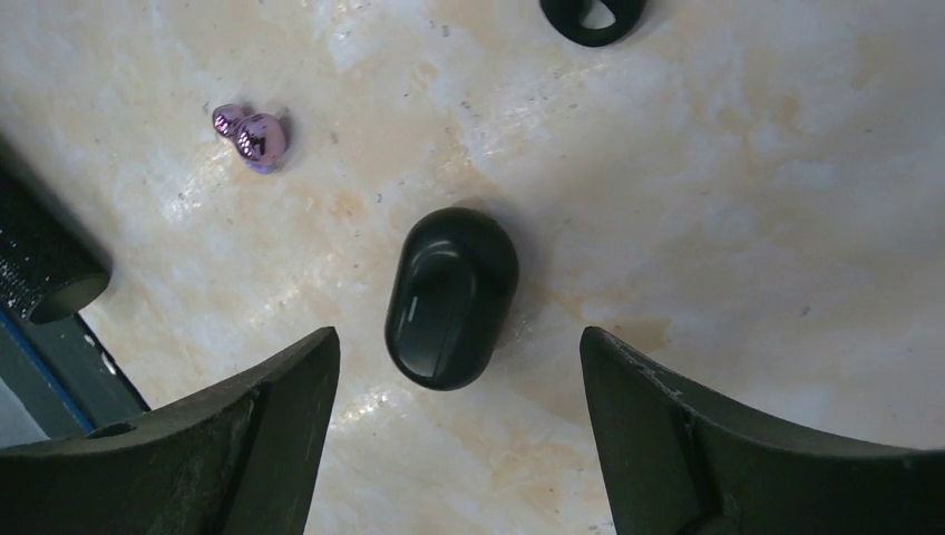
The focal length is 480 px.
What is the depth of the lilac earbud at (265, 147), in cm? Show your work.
Actual size ≈ 1.9 cm
Opposite edges: (246, 119), (276, 164)
Size in pixels = √((276 − 246)² + (164 − 119)²) = 54 px
Distance from the camera = focal length × actual size / size in pixels = 480 × 1.9 / 54 = 16.9 cm
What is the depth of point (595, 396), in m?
0.131
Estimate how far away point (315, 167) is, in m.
0.181
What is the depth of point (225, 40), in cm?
17.6
